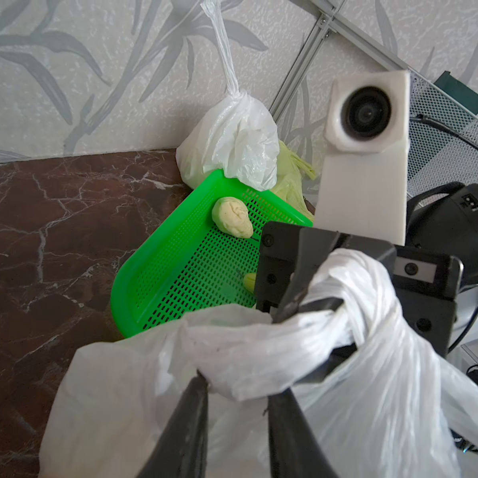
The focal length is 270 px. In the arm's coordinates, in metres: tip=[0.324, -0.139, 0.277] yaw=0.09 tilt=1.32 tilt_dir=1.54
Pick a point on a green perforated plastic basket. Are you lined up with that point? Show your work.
Green perforated plastic basket: pixel (185, 271)
Spot straight below the gripper: (238, 389)
Error right in the image: about 0.024 m (measured in the arm's xy plane; from this camera angle, the point appears left of the landing spot)
Error up in the image: about 0.254 m
Image right, in the arm's axes = (cos(yaw), sin(yaw)) = (cos(0.09), sin(0.09)) = (0.996, 0.090)
Image up, in the arm's axes = (-sin(yaw), cos(yaw)) = (-0.090, 0.996)
Move = error right * image right + error up * image up = 0.024 * (0.996, 0.090) + 0.254 * (-0.090, 0.996) = (0.001, 0.255) m
Target = tip + move = (0.324, -0.139) + (0.001, 0.255) = (0.325, 0.116) m
Length of the move = sqrt(0.001^2 + 0.255^2) = 0.255 m
Lined up (within 0.02 m)? 0.255 >= 0.02, so no
